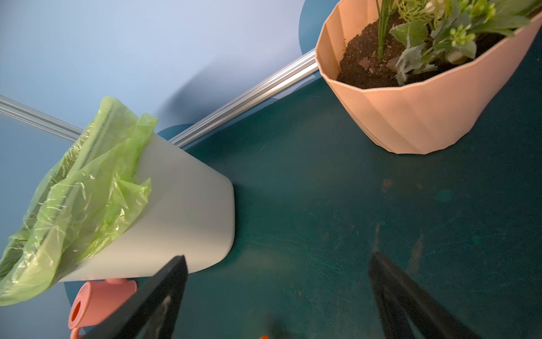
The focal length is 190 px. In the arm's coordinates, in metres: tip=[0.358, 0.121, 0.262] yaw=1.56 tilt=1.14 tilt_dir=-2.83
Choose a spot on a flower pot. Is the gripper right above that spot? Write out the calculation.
Flower pot: pixel (411, 112)
Where the gripper would land: (370, 277)
Error right in the image ≈ 0.100 m
Error up in the image ≈ 0.126 m
Image right, in the arm's axes = (cos(yaw), sin(yaw)) = (cos(1.56), sin(1.56)) = (0.011, 1.000)
Image up, in the arm's axes = (-sin(yaw), cos(yaw)) = (-1.000, 0.011)
Move = error right * image right + error up * image up = 0.100 * (0.011, 1.000) + 0.126 * (-1.000, 0.011) = (-0.125, 0.101) m
Target = tip + move = (0.358, 0.121) + (-0.125, 0.101) = (0.233, 0.222) m
Distance to move = sqrt((-0.125)^2 + 0.101^2) = 0.161 m
Lined up (within 0.02 m)? 0.161 >= 0.02, so no
